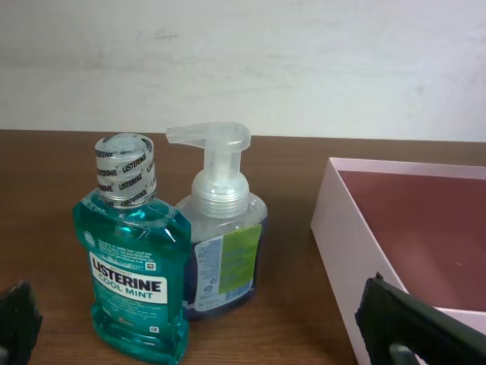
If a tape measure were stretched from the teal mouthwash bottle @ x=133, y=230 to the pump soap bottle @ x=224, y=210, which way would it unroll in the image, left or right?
right
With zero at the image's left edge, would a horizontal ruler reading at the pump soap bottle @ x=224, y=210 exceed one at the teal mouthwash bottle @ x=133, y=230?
yes
